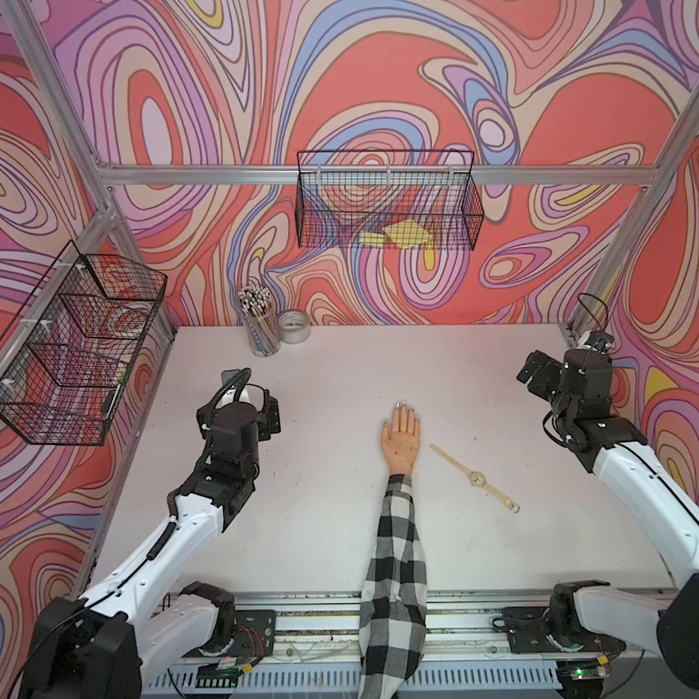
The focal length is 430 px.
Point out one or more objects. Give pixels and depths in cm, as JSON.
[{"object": "cup of pencils", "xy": [259, 311], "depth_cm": 104.1}, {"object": "plaid sleeve mannequin forearm", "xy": [394, 601], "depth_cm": 74.6}]
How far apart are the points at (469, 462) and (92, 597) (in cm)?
74.2
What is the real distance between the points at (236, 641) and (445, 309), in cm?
93.4
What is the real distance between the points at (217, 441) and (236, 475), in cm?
6.1
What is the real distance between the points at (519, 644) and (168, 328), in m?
1.129
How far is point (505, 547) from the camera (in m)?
0.849
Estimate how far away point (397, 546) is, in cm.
80.5
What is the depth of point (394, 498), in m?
0.854
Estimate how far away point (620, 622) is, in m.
0.556
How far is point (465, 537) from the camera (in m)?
0.858
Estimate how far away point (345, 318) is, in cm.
125.9
